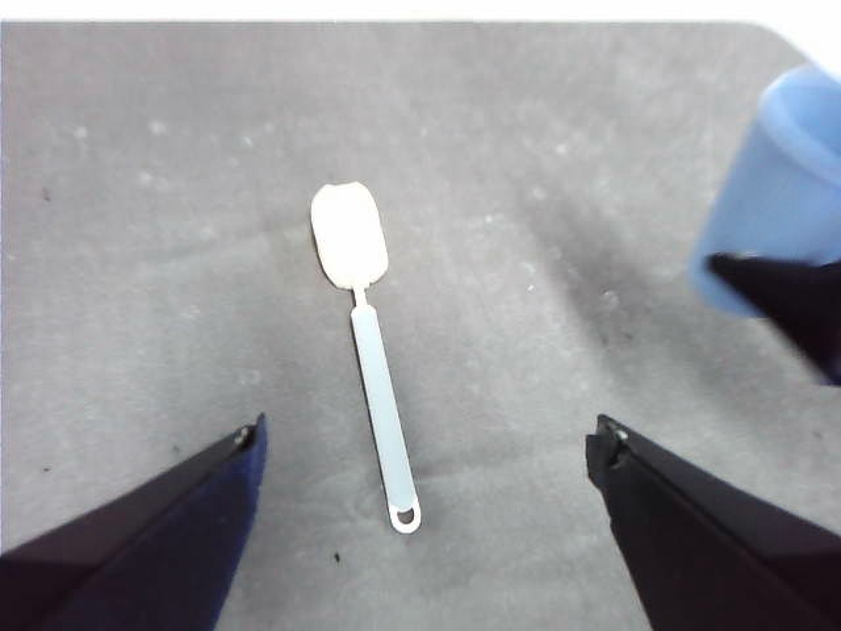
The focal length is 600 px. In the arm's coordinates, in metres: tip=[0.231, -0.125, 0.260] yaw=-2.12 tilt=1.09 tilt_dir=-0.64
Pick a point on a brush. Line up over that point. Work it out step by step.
Brush: at (372, 368)
Spot straight below the gripper: below the picture
Error right in the picture ≈ -0.002 m
Error up in the picture ≈ 0.182 m
Picture right, in the arm's axes = (cos(yaw), sin(yaw)) = (cos(-2.12), sin(-2.12)) = (-0.522, -0.853)
Picture up, in the arm's axes = (-sin(yaw), cos(yaw)) = (0.853, -0.522)
Move = error right × picture right + error up × picture up = -0.002 × (-0.522, -0.853) + 0.182 × (0.853, -0.522) = (0.156, -0.093) m
New position = tip + move = (0.231, -0.125) + (0.156, -0.093) = (0.387, -0.218) m
Distance to move = √(0.156² + (-0.093)²) = 0.182 m
Lined up before the move (within 0.02 m)? 0.182 ≥ 0.02, so no
